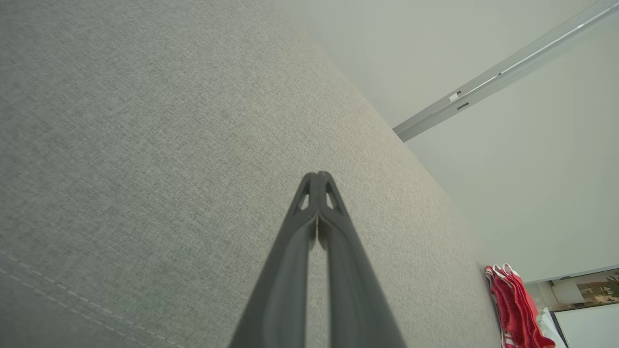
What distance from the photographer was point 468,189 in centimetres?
90.5

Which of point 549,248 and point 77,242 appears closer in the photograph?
point 77,242

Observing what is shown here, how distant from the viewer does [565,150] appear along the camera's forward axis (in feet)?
2.37

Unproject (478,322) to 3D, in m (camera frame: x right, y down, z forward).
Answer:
(0.268, 0.248, 0.356)

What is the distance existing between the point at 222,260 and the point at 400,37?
2.396 ft

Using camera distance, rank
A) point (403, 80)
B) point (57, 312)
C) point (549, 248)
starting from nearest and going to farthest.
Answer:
point (57, 312)
point (403, 80)
point (549, 248)

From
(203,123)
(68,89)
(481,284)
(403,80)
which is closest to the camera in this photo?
(68,89)

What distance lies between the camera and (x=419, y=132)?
0.82m

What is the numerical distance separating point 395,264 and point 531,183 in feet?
2.94

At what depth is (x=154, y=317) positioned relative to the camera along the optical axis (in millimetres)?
133

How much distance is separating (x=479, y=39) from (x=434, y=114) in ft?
0.77

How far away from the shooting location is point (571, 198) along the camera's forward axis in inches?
31.96

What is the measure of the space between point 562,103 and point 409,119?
1.396 feet

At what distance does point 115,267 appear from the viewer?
0.419 feet

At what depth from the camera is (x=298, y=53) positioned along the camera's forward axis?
35.0 cm

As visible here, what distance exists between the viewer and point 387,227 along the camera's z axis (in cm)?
29.2

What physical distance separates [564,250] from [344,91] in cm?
129.0

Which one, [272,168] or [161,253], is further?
[272,168]

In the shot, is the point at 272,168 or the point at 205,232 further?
the point at 272,168

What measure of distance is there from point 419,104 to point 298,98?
2.015ft

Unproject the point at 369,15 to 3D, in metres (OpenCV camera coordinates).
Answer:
(0.168, -0.418, 0.644)

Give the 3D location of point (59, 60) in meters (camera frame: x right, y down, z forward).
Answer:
(-0.159, -0.067, 0.140)

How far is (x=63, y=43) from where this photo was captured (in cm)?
14.5
